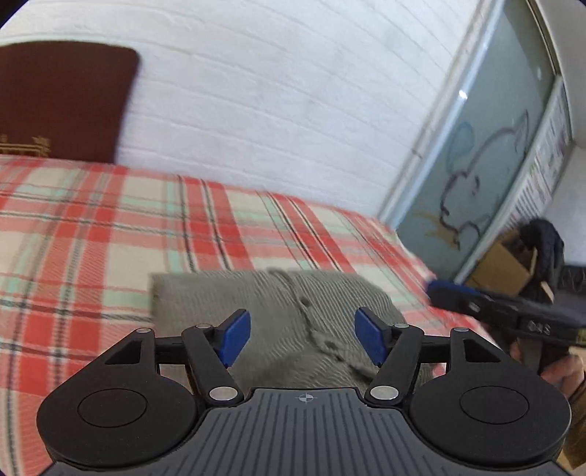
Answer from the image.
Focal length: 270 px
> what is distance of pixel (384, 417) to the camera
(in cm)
I'd estimate 4.9 cm.
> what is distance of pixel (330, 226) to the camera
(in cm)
I'd estimate 60.6 cm.
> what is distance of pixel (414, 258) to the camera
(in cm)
I'd estimate 66.3 cm.
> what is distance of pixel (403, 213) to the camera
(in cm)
I'd estimate 90.4 cm.
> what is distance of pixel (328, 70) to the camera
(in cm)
I'd estimate 55.2 cm.
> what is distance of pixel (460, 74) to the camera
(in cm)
I'd estimate 66.2 cm.
